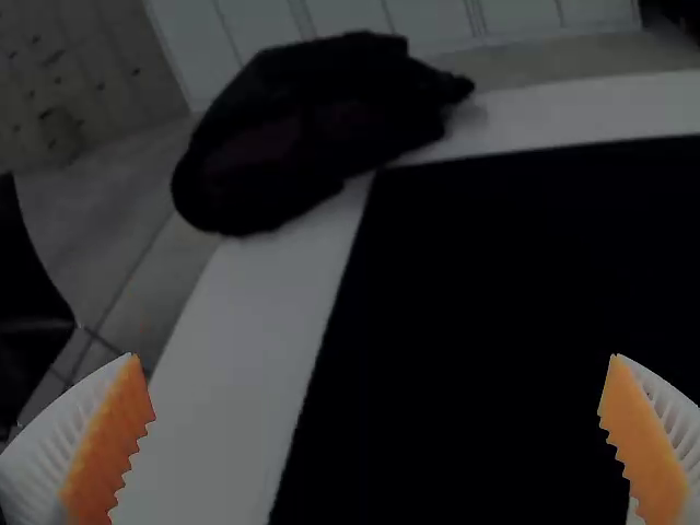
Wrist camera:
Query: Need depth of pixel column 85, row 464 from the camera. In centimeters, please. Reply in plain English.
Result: Pixel column 85, row 464 has a depth from the camera of 9.1 centimeters.
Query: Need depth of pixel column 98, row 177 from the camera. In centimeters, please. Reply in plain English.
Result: Pixel column 98, row 177 has a depth from the camera of 337.6 centimeters.
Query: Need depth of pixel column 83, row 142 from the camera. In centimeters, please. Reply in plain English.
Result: Pixel column 83, row 142 has a depth from the camera of 401.3 centimeters.
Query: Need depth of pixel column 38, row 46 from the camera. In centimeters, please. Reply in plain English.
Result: Pixel column 38, row 46 has a depth from the camera of 347.4 centimeters.
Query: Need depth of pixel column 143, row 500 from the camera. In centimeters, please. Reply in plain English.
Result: Pixel column 143, row 500 has a depth from the camera of 47.9 centimeters.
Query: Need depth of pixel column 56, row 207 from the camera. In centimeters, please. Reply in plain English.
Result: Pixel column 56, row 207 has a depth from the camera of 325.9 centimeters.
